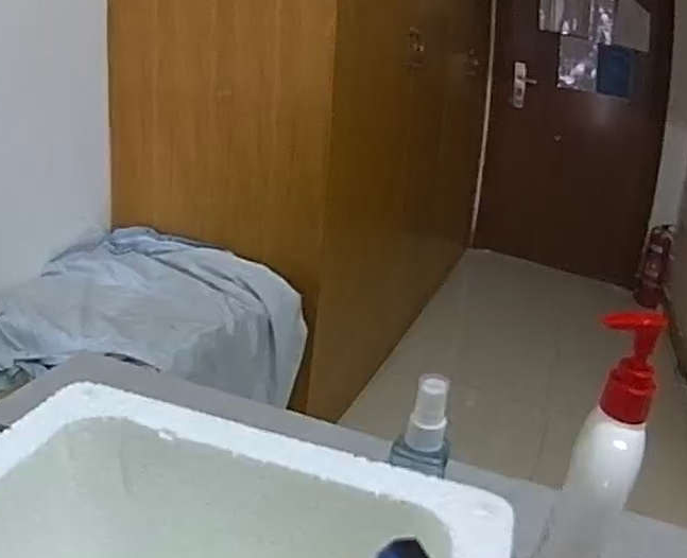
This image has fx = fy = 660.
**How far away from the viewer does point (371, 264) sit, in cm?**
187.2 cm.

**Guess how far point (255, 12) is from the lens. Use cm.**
133.4 cm.

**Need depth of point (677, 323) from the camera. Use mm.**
2881 mm.

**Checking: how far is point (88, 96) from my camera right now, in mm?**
1448 mm.

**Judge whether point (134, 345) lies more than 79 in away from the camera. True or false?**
False.

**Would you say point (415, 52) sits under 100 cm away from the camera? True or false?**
False.

